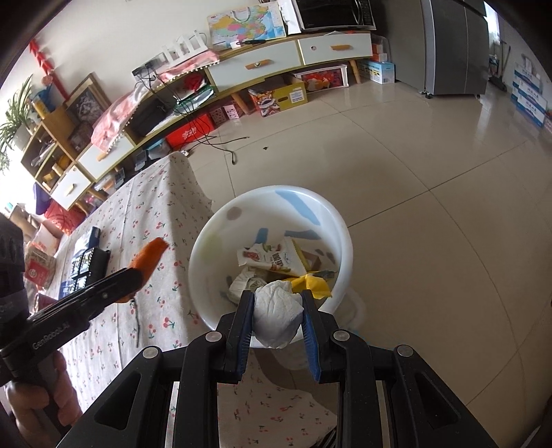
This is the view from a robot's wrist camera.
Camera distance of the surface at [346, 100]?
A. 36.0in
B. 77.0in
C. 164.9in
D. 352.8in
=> A
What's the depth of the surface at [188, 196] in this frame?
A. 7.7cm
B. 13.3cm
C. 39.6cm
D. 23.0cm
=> C
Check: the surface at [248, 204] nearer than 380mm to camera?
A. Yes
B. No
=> A
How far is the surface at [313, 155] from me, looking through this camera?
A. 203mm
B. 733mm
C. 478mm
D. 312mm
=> B
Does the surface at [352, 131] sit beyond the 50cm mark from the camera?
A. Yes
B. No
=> A
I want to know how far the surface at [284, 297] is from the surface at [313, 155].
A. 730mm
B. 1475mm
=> A
